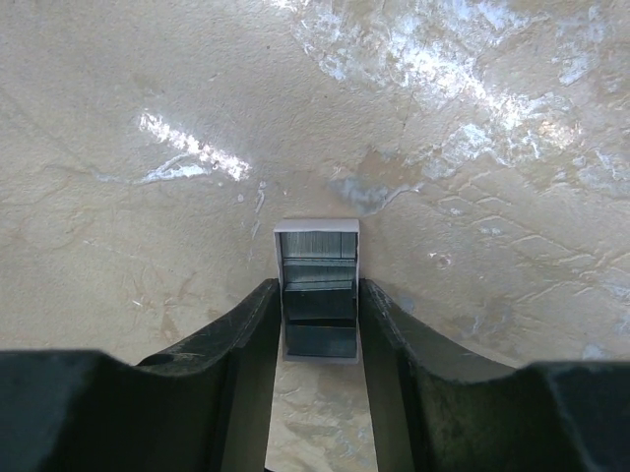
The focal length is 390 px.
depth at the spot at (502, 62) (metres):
0.123
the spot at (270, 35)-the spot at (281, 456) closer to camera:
spot at (270, 35)
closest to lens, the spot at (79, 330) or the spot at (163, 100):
spot at (163, 100)
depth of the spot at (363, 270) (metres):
0.150
